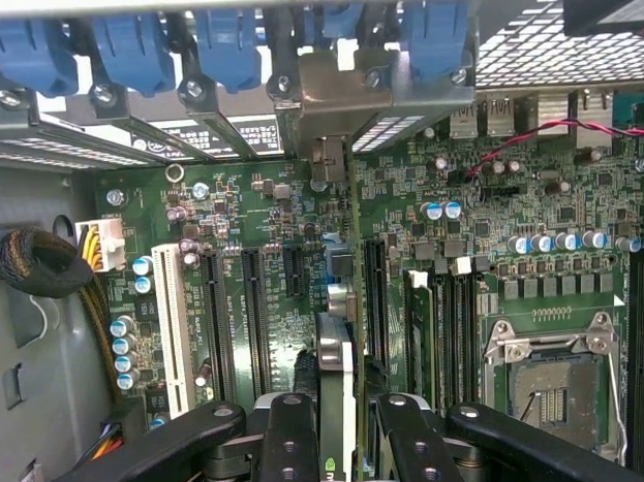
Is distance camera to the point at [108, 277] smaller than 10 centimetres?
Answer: No
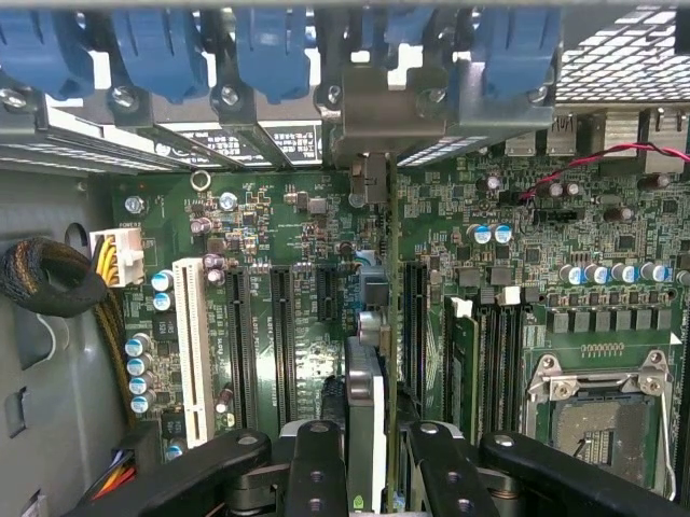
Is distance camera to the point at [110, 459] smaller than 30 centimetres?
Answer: Yes
